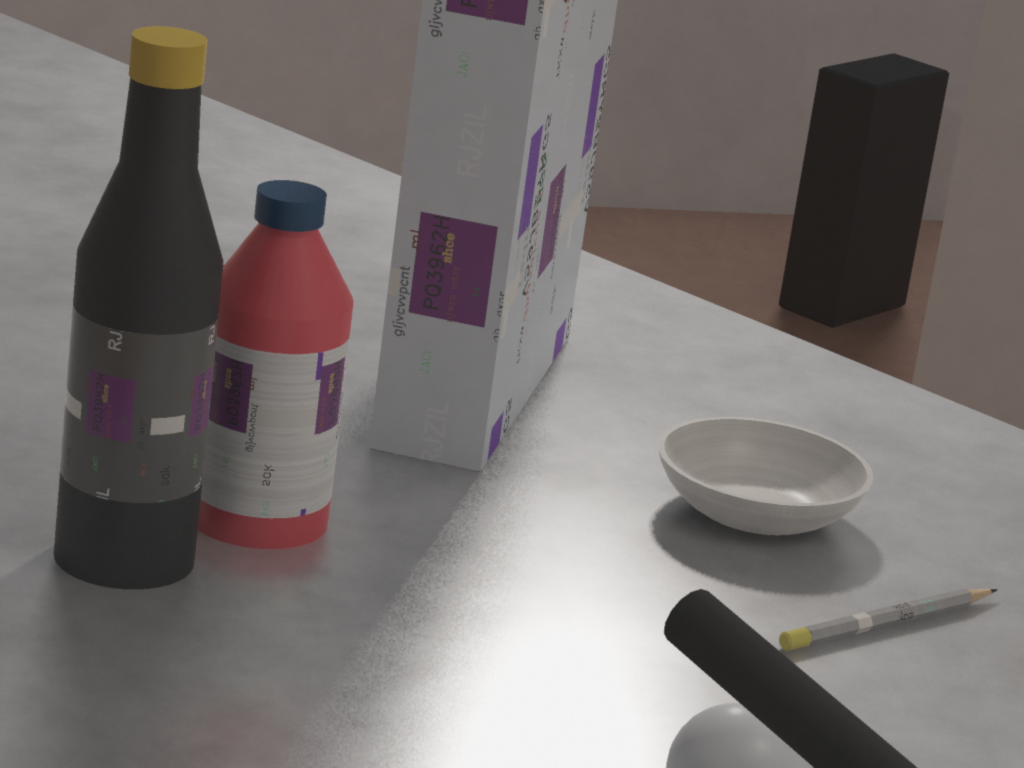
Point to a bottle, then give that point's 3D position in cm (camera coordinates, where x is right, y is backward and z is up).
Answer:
(277, 378), at (-10.0, -122.9, 0.2)

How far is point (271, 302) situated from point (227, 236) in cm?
42.1

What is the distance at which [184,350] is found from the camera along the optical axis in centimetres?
117.3

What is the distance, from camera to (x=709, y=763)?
1.050m

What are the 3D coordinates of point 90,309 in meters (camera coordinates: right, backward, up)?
(-0.171, -1.168, 0.030)

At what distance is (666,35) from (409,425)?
328.5 centimetres

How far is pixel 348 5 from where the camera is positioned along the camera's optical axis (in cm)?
443.5

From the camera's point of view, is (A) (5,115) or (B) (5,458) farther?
(A) (5,115)

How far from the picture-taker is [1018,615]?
4.251 feet

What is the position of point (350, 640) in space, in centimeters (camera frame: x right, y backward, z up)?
(-6.7, -118.9, -10.6)

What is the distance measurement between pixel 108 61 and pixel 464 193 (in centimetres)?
67.0

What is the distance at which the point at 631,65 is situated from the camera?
4593 mm

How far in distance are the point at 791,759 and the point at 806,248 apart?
10.664 feet

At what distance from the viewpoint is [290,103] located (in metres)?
4.473

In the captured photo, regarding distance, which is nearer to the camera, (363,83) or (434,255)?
(434,255)

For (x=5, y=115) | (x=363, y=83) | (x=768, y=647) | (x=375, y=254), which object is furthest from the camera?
(x=363, y=83)

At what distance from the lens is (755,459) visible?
1.396m

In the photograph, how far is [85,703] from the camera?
111.1 centimetres
